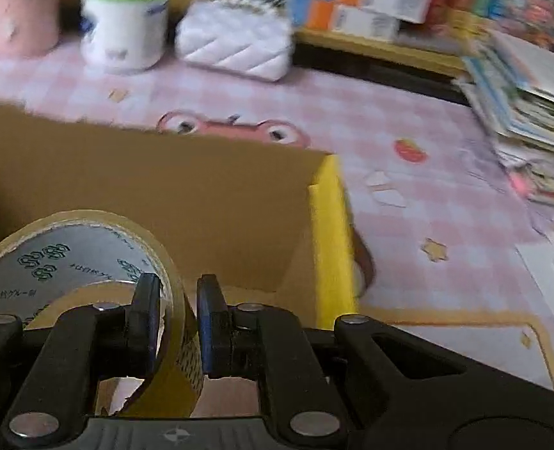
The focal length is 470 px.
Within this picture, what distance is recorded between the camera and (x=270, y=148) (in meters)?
0.248

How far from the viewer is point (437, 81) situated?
644 mm

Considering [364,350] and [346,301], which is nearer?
[364,350]

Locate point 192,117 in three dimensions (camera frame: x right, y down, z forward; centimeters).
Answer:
(-8.3, -10.6, 46.0)

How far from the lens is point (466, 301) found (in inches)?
14.67

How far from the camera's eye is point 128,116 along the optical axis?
1.439 ft

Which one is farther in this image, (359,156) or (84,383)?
(359,156)

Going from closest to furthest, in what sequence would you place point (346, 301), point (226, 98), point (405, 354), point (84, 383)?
point (84, 383), point (405, 354), point (346, 301), point (226, 98)

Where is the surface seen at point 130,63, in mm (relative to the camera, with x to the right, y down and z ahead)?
(-156, -176, 481)

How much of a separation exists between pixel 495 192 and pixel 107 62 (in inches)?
17.78

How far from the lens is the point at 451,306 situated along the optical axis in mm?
365

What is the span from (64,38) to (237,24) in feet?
0.720

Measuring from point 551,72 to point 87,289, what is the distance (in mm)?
539

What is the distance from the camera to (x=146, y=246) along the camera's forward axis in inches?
5.40

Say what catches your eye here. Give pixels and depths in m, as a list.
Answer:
- yellow tape roll (63,259): 0.151 m
- box (331,233): 0.222 m

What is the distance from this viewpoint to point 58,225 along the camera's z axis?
0.144 meters

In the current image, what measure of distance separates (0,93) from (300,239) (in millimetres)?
351

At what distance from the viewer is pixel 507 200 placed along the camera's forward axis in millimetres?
492
